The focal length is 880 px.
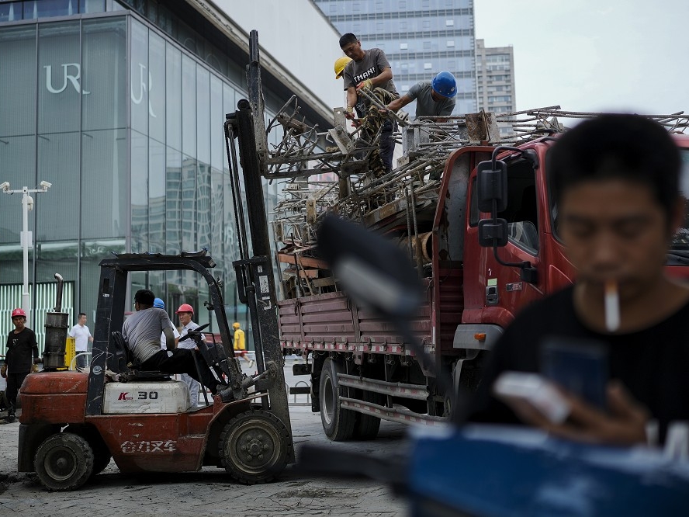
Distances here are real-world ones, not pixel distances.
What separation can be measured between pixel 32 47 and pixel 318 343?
2067cm

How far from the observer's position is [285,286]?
46.1ft

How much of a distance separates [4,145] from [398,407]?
2208 cm

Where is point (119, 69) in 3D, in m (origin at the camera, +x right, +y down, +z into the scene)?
(-7.12, -5.97, 27.72)

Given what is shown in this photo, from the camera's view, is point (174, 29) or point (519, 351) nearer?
point (519, 351)

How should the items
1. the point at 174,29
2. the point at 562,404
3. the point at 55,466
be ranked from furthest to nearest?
1. the point at 174,29
2. the point at 55,466
3. the point at 562,404

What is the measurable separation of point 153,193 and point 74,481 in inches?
830

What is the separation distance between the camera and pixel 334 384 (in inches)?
450

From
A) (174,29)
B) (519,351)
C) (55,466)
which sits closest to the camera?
(519,351)

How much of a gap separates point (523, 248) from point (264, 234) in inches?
147

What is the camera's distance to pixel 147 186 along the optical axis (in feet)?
93.7

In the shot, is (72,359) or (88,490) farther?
(72,359)

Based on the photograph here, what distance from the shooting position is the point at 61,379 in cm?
885

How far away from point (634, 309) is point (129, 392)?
26.0 feet

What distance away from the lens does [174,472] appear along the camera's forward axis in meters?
9.02

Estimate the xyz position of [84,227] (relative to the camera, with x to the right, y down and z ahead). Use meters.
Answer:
(-8.11, -0.98, 27.34)

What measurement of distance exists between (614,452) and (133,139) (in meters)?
27.9

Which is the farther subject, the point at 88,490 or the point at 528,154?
the point at 88,490

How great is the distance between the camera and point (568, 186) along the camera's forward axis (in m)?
1.29

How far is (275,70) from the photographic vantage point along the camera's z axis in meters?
40.5

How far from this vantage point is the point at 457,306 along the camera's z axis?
304 inches

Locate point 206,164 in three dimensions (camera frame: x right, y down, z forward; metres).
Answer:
(-5.18, -3.55, 33.04)

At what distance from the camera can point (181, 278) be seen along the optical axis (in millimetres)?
29364
